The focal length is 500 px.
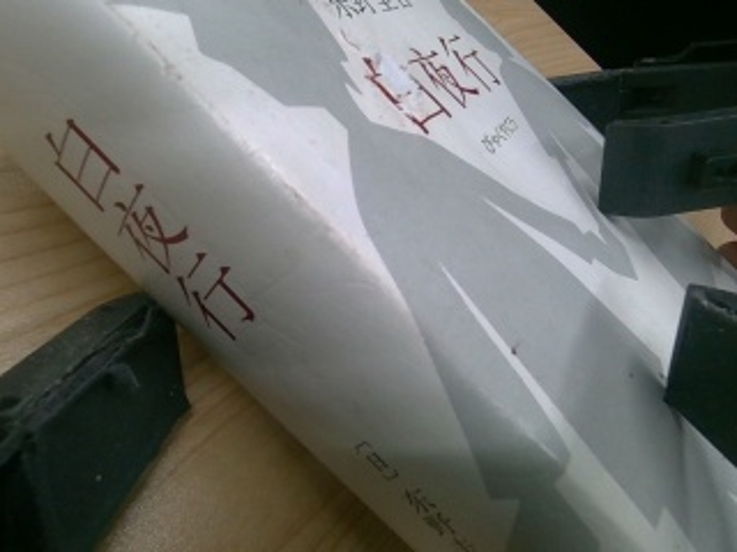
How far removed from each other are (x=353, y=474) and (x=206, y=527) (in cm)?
3.4

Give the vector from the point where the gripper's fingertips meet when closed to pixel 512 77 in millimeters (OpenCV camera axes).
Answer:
(29, -61, 21)

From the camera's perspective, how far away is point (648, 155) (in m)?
0.107

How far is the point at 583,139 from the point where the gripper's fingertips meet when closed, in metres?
0.077

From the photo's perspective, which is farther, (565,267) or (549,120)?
(549,120)

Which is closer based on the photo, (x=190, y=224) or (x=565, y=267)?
(x=190, y=224)

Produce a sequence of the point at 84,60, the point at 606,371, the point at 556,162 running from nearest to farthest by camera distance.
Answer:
the point at 84,60
the point at 606,371
the point at 556,162

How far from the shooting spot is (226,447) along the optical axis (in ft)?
0.328

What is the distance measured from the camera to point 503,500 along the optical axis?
67 millimetres

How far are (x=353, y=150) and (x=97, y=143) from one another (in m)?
0.034

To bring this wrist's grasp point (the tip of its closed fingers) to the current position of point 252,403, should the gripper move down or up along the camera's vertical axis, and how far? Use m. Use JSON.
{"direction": "down", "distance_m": 0.020}

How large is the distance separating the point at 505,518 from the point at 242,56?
7.4 cm

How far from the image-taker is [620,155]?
110mm

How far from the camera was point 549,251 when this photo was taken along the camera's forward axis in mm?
91

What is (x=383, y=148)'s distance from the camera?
3.08 inches

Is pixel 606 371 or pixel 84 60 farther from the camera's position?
pixel 606 371

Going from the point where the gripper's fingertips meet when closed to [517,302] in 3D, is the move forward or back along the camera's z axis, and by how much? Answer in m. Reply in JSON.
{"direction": "back", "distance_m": 0.035}

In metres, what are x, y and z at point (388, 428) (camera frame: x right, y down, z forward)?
(0.003, 0.021, 0.068)

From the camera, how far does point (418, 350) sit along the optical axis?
2.55 inches

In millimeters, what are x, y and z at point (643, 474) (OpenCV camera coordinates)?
(42, 30, 75)

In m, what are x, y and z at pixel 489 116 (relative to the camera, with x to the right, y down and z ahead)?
(0.026, -0.034, 0.106)

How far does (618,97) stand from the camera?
0.181m

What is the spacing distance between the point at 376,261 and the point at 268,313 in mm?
16

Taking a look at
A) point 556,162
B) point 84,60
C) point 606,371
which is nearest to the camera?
point 84,60

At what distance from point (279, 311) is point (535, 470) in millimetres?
40

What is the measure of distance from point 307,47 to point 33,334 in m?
0.072

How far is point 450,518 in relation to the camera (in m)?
0.071
